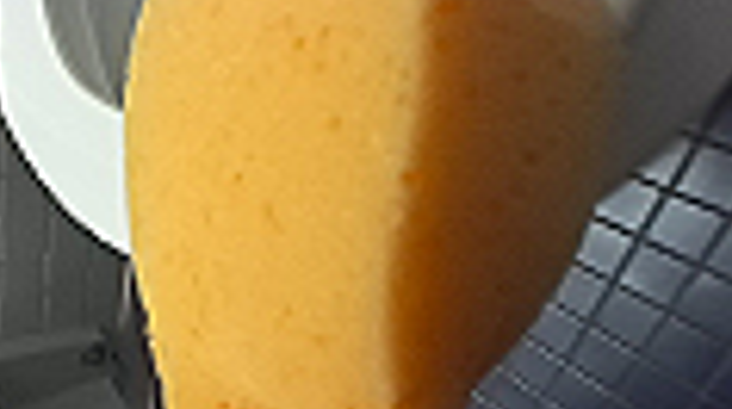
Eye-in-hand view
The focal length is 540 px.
Estimate the camera's range to point (722,269). (Unit: inches) A rough figure will do.
=> 20 in, roughly.
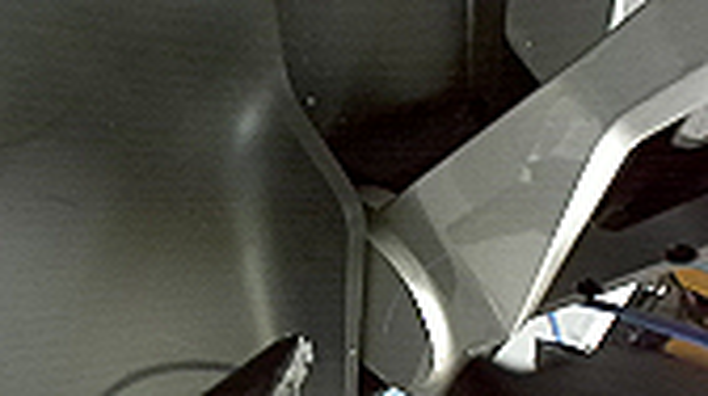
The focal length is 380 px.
Estimate the camera's range to point (254,56). (Unit: inches) A rough figure will do.
=> 6 in, roughly.
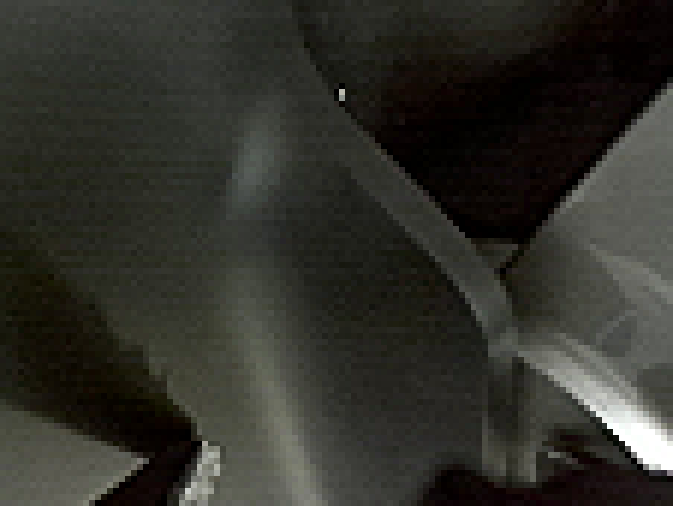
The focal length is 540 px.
Estimate the camera's range to point (181,354). (Unit: inches) A rough figure will do.
=> 5 in, roughly.
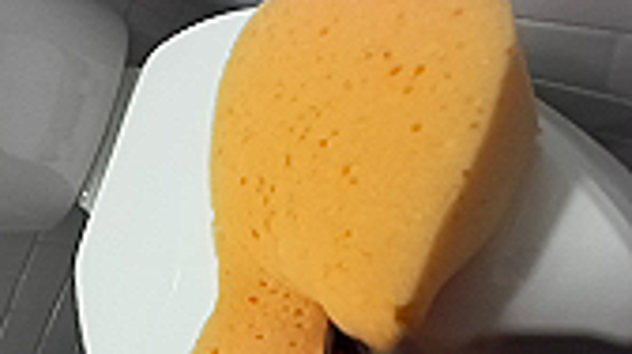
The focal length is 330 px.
Estimate the camera's range to point (31,314). (Unit: inches) A rough figure will do.
=> 26 in, roughly.
